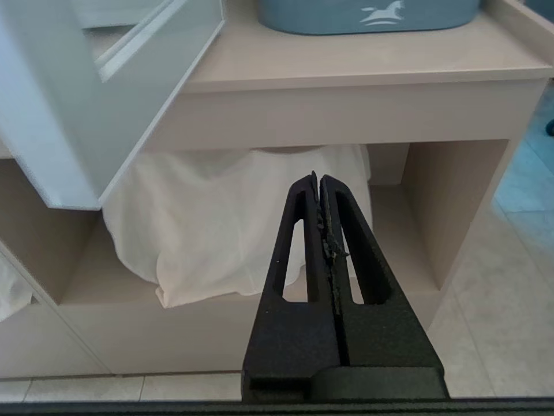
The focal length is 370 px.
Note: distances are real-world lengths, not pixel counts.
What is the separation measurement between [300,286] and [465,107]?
43.2 cm

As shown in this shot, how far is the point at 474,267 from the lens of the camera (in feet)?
4.261

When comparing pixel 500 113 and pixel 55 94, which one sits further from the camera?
pixel 500 113

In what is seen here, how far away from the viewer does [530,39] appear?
1.499 feet

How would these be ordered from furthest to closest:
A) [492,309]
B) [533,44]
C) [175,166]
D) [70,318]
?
1. [492,309]
2. [70,318]
3. [175,166]
4. [533,44]

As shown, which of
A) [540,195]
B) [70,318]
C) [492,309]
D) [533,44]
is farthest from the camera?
[540,195]

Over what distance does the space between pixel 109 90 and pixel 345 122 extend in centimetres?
29.9

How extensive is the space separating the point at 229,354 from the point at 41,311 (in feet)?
1.459

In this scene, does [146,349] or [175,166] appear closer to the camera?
[175,166]

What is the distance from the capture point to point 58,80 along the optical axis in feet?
0.710

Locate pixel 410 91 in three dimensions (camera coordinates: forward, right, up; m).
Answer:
(0.449, 0.161, 0.141)

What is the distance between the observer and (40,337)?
2.934 feet

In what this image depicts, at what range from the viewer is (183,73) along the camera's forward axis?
395mm

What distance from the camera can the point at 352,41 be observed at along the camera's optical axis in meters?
0.499

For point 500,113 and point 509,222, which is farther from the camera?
point 509,222

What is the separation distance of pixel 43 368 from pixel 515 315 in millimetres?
1416

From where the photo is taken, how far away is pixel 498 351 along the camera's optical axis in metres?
1.116

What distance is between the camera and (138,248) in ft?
2.546

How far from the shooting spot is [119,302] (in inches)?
31.46

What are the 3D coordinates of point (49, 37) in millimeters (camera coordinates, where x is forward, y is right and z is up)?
(208, -125, 93)

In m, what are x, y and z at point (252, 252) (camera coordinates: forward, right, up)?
(0.752, -0.048, -0.088)

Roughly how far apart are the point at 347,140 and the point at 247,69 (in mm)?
158

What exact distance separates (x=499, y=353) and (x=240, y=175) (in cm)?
99.6
